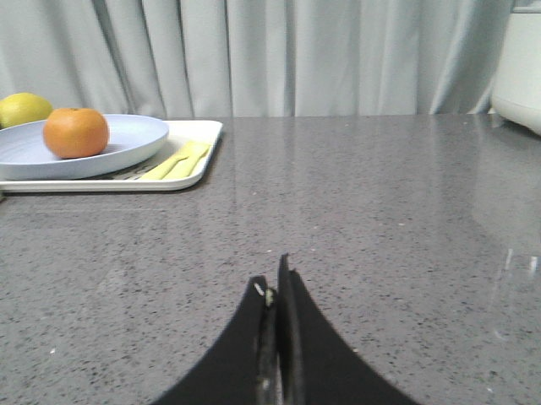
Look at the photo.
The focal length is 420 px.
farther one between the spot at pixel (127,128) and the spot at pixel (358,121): The spot at pixel (358,121)
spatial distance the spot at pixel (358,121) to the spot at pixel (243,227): 17 inches
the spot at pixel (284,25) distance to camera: 27 inches
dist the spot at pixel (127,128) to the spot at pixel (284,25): 12 inches
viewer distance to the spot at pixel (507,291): 10 inches
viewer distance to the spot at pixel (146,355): 9 inches
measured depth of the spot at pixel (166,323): 10 inches
